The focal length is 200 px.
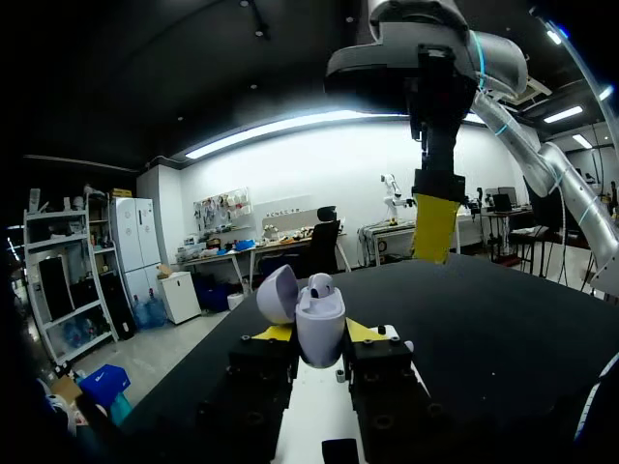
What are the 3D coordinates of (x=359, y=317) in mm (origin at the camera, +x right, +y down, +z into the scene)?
(62, 129, 335)

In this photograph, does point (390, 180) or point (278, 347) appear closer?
point (278, 347)

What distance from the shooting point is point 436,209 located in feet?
0.30

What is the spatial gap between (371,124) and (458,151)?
5.338 feet

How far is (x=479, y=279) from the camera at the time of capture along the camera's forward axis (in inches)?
13.78

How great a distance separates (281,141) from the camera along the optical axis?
3008 mm

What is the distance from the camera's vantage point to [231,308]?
7.824ft

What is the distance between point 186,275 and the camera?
2.21 meters

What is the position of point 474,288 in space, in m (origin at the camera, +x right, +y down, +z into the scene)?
(0.303, 0.091, 0.321)

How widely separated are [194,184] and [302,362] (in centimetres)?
394.0

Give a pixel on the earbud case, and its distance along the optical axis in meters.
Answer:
(319, 339), 0.082 meters

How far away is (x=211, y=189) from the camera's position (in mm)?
3112

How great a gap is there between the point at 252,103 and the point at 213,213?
193.3 centimetres

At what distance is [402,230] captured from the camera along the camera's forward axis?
217.6 cm

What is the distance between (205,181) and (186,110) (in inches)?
54.66

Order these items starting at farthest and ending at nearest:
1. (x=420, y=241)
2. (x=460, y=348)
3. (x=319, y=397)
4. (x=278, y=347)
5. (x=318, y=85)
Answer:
(x=318, y=85) → (x=460, y=348) → (x=319, y=397) → (x=420, y=241) → (x=278, y=347)

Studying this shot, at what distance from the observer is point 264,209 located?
3076 mm

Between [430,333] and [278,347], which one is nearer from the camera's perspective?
[278,347]
